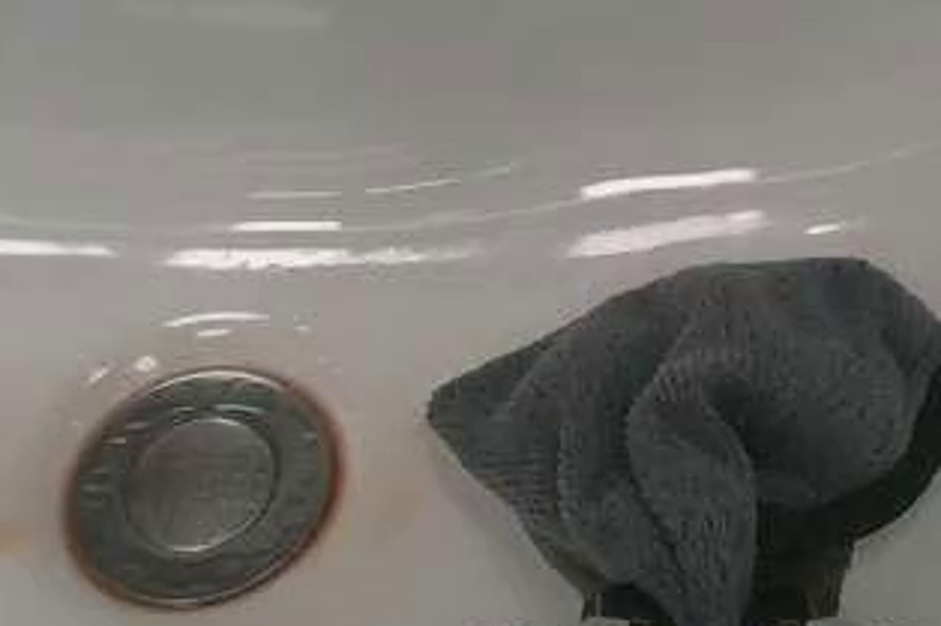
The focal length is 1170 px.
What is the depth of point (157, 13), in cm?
25.0
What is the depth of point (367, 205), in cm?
27.6
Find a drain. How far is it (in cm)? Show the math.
Location: (205, 486)
Endpoints: (77, 550), (326, 426)
Size in pixels = sqrt((326 - 77)**2 + (550 - 426)**2) = 278 px
Actual size ~ 6.0 cm
Distance = focal length * actual size / size in pixels = 1170 * 6.0 / 278 = 25.3 cm
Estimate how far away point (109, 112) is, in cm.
26.4
